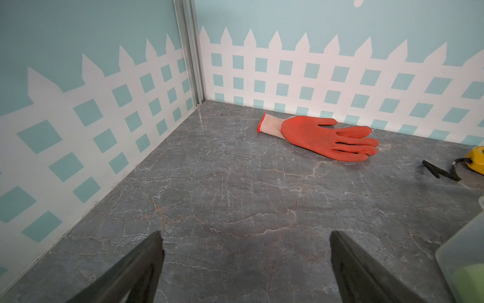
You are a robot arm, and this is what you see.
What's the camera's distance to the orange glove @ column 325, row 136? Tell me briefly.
About 32.8 cm from the camera.
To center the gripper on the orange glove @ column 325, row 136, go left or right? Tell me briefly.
Right for the orange glove @ column 325, row 136.
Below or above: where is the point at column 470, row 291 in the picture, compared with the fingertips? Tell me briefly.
The point at column 470, row 291 appears below the fingertips in the picture.
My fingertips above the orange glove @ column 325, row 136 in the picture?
No.
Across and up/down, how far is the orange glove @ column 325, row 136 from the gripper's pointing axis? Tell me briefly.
Shift 15.7 cm to the right and 4.4 cm down.
